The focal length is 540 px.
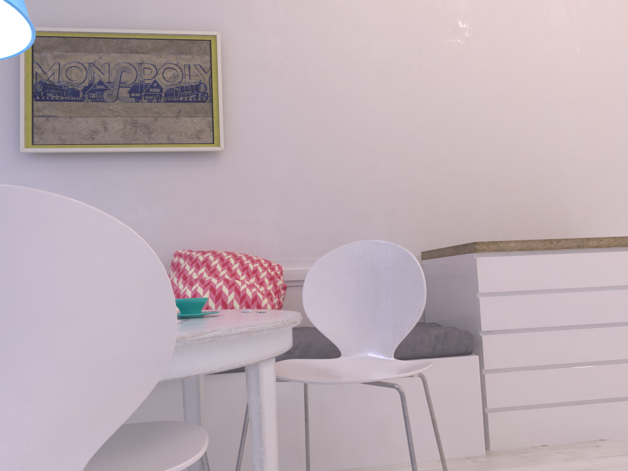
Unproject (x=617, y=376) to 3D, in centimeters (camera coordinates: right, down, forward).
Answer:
(128, 60, 230)

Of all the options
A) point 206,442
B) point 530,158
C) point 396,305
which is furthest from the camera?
point 530,158

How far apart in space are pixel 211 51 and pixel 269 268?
1.17 meters

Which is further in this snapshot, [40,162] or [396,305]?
[40,162]

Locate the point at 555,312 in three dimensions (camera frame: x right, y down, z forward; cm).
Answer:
(101, 32, 228)

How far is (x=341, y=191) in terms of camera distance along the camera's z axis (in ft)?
9.55

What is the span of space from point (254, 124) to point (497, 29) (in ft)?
4.98

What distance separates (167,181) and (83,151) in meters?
0.42

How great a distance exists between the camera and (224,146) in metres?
2.84

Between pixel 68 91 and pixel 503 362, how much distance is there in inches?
93.7

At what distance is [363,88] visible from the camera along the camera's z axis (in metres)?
2.98

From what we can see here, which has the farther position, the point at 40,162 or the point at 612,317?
the point at 40,162

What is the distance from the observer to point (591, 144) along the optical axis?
316cm

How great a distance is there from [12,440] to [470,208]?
267cm

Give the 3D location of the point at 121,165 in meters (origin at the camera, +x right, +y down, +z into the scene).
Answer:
(-0.97, -0.35, 2.75)

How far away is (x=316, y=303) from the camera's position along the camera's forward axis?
189 cm

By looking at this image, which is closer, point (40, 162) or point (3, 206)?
point (3, 206)

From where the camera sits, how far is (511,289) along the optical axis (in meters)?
2.26

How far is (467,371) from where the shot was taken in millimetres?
2151

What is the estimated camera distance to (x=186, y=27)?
2867 mm

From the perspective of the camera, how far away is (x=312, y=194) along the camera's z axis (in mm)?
2885

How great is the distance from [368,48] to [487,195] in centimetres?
105

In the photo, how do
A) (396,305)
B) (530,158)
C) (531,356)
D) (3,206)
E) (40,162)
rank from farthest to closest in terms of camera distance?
(530,158), (40,162), (531,356), (396,305), (3,206)
